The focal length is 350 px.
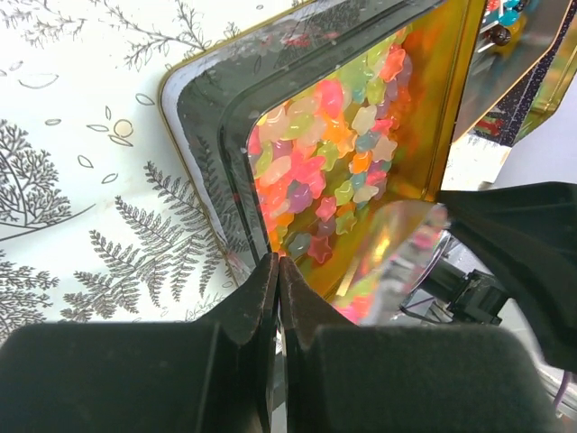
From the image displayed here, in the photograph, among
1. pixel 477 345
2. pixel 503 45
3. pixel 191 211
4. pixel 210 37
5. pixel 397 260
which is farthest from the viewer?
pixel 503 45

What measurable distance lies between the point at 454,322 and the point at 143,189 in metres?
0.549

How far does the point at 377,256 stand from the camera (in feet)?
0.688

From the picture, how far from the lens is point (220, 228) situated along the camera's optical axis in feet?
0.617

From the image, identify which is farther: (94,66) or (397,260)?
(397,260)

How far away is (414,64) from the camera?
0.232 meters

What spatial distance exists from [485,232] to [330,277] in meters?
0.108

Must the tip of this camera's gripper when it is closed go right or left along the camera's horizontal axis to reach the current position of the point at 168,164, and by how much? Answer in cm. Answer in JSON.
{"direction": "left", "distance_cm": 5.0}

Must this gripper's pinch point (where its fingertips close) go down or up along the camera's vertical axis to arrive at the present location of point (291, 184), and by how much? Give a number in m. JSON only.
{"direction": "up", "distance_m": 0.039}

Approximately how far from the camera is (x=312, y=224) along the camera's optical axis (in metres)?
0.253

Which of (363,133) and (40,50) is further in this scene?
(363,133)

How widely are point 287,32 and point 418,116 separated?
0.144 meters

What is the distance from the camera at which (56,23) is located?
0.355 ft

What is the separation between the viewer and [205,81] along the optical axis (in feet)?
0.421

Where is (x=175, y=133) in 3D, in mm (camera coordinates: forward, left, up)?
(149, 45, 37)

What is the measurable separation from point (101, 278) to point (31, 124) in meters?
0.076

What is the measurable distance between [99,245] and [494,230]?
8.59 inches

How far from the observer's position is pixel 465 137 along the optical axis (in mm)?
439

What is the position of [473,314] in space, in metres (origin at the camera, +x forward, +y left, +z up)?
(0.525, -0.288, -0.141)

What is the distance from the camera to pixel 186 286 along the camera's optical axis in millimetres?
209

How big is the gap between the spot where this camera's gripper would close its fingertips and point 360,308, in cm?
7.2

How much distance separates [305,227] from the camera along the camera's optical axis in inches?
9.83

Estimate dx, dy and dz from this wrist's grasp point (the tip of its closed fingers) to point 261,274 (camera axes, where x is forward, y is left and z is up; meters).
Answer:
(-0.034, 0.005, 0.000)

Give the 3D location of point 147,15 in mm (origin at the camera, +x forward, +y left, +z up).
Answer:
(125, 48, 73)

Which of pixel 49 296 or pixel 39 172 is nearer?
pixel 39 172

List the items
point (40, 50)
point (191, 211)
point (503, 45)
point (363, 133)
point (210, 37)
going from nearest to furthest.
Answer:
point (40, 50)
point (210, 37)
point (191, 211)
point (363, 133)
point (503, 45)

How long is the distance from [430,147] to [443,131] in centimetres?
1.7
